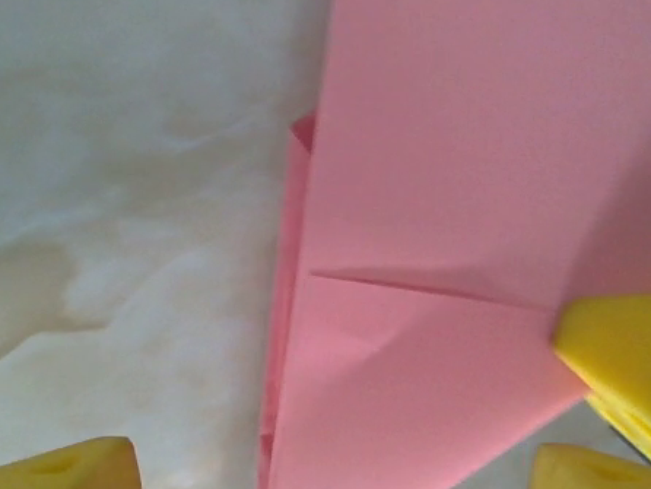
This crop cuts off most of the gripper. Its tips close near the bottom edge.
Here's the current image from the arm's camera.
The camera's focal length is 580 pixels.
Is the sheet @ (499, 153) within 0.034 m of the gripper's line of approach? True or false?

false

